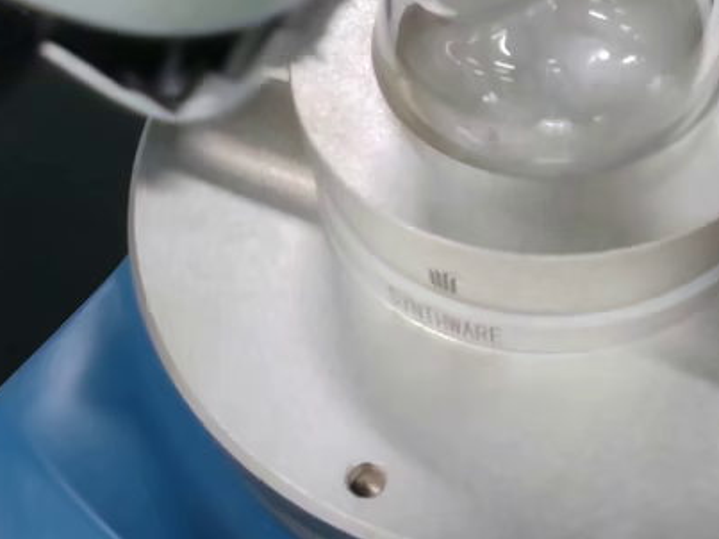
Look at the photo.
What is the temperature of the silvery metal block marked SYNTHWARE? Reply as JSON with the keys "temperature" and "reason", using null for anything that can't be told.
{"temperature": null, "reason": "The photo does not show how hot or cold the metal is."}
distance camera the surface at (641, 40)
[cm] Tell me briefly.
The depth of the surface at (641, 40) is 15.0 cm.
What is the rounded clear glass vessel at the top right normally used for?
It is normally used for holding, mixing or heating liquids in a laboratory.
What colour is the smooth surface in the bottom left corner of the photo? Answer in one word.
Blue
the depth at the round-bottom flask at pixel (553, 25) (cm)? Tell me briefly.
The z-distance from the camera to the round-bottom flask at pixel (553, 25) is 15.1 cm.
